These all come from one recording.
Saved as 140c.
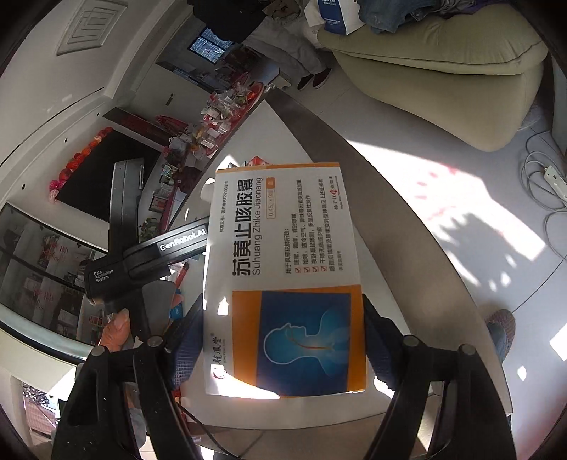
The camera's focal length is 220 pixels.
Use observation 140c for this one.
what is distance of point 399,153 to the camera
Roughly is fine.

Close to 82 cm.

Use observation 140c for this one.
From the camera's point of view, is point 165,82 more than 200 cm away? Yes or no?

Yes

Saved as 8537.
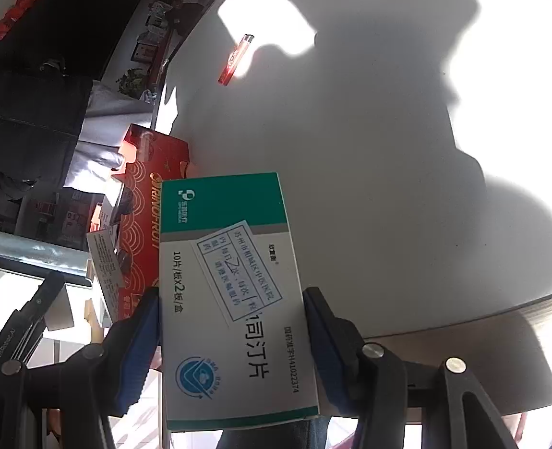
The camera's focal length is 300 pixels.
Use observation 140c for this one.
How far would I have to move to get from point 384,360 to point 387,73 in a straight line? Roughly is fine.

Approximately 83 cm.

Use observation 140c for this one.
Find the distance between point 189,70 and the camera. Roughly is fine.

Maybe 410 cm.

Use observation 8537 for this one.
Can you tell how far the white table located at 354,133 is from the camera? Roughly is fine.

Around 18 cm.

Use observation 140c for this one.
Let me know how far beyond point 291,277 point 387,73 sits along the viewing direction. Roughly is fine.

It's 42 cm farther away.

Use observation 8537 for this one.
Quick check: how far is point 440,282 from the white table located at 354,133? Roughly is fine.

Estimated: 10 cm.

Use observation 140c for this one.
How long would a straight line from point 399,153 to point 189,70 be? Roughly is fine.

roughly 604 cm

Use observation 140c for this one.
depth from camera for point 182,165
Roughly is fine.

It's roughly 306 cm from the lens.

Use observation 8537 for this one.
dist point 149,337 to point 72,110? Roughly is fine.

I get 82 cm.

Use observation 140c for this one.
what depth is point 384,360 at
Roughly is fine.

It's 7 cm away.

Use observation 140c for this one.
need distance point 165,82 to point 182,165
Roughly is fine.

roughly 254 cm

